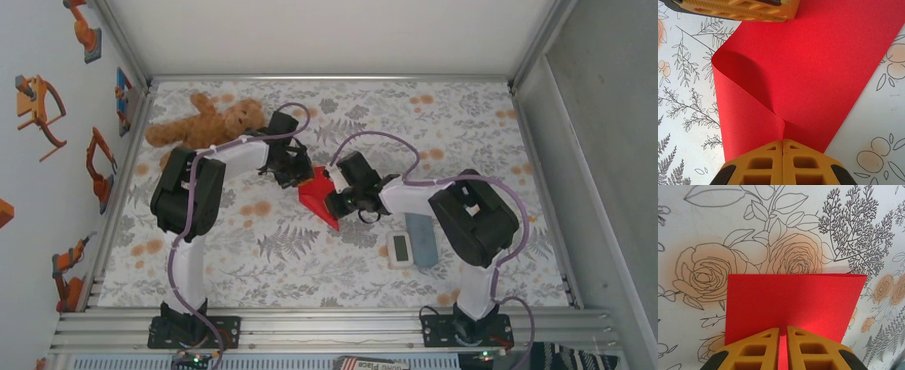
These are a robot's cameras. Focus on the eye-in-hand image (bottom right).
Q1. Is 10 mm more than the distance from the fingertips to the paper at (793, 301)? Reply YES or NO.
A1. NO.

